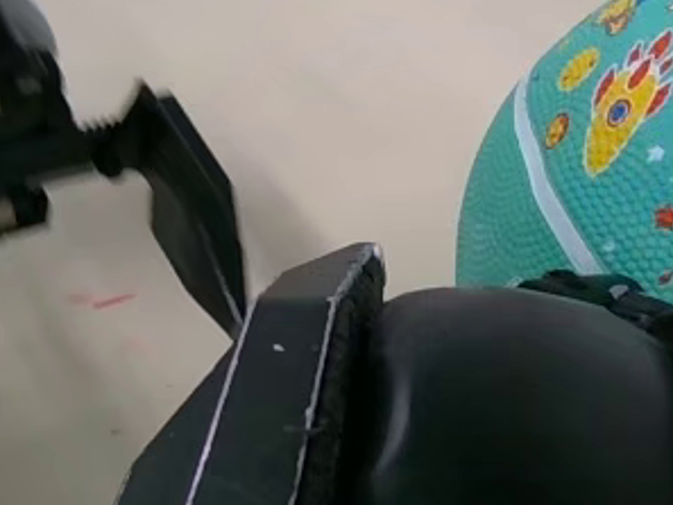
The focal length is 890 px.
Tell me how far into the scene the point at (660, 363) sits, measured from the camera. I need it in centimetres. About 8cm
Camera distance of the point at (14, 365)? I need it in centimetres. About 30cm
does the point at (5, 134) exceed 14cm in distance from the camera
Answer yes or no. Yes
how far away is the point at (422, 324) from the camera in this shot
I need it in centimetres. About 8cm
